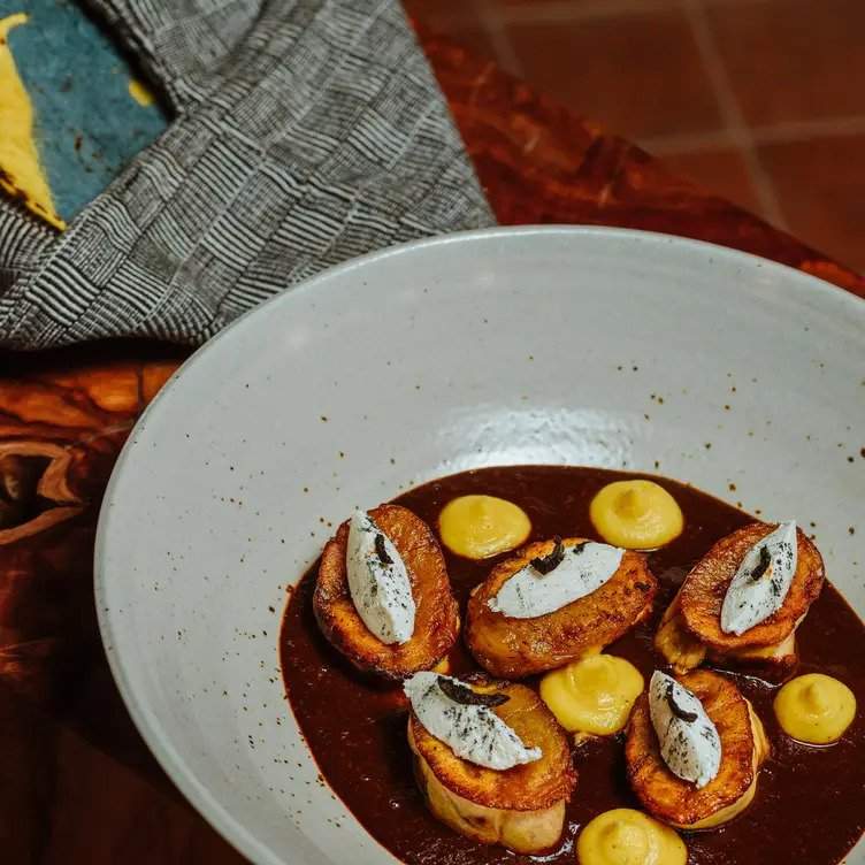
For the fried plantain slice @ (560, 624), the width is 1.4 in.
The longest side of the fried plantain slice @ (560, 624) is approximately 2.2 in.
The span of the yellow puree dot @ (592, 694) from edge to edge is 1.1 in.
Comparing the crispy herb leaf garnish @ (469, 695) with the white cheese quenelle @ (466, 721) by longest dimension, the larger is the white cheese quenelle.
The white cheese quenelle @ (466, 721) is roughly 0.7 in across.
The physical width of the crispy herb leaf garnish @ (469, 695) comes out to 0.2 in.
